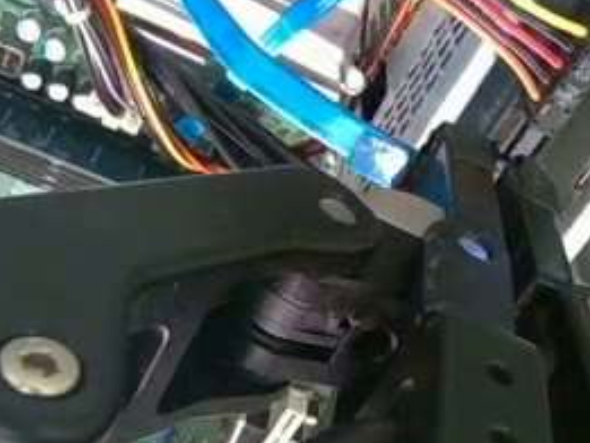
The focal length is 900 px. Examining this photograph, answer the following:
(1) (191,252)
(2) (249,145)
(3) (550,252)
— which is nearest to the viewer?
(1) (191,252)

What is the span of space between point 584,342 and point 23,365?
7.3 cm

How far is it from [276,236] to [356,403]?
0.03m

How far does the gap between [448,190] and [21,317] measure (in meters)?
0.07

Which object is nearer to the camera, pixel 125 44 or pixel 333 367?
pixel 333 367

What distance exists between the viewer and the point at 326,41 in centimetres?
33.3

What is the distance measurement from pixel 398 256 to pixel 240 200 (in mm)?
25

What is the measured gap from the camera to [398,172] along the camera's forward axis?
16.1 cm

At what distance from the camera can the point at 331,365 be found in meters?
0.12

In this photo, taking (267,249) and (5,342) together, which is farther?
(267,249)

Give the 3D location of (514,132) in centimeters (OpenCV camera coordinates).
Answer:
(4.5, -1.9, 18.2)

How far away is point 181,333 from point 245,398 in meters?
0.02

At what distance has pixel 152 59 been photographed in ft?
0.90

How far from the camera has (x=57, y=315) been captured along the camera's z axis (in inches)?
3.22

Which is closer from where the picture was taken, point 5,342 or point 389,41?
point 5,342

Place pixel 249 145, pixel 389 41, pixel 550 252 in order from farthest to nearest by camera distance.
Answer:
1. pixel 249 145
2. pixel 389 41
3. pixel 550 252

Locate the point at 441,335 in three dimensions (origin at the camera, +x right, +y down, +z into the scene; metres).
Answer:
(0.016, 0.012, 0.094)

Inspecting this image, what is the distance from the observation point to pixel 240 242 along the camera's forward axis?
0.10 meters

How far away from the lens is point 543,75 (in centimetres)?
16.8

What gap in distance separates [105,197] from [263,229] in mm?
18

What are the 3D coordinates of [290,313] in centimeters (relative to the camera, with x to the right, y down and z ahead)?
(0.0, 1.1, 11.2)

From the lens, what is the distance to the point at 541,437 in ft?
0.28

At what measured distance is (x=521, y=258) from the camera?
140mm
